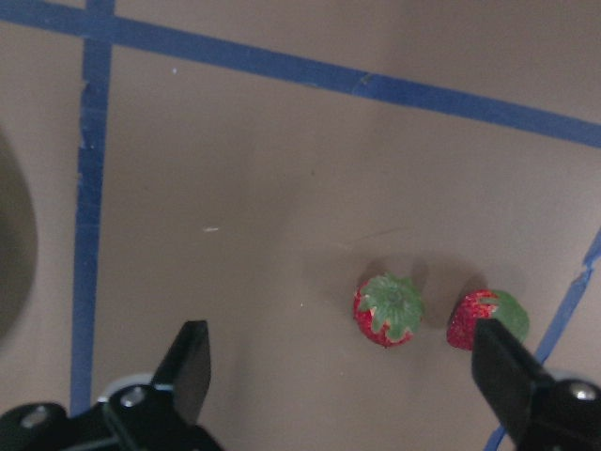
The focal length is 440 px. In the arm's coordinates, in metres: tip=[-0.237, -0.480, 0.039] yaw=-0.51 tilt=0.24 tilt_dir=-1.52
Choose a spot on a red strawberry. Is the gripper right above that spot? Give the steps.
Red strawberry: at (485, 304)
Going straight down, the gripper lands at: (321, 264)
Gap right in the image ≈ 0.074 m
Gap up in the image ≈ -0.017 m
Image right, in the arm's axes = (cos(yaw), sin(yaw)) = (cos(-0.51), sin(-0.51)) = (0.873, -0.488)
Image up, in the arm's axes = (-sin(yaw), cos(yaw)) = (0.488, 0.873)
Move = gap right × image right + gap up × image up = 0.074 × (0.873, -0.488) + (-0.017) × (0.488, 0.873) = (0.056, -0.051) m
Target = tip + move = (-0.237, -0.480) + (0.056, -0.051) = (-0.181, -0.531) m
Distance to move = √(0.056² + (-0.051)²) = 0.076 m
Lined up (within 0.02 m)? 0.076 ≥ 0.02, so no
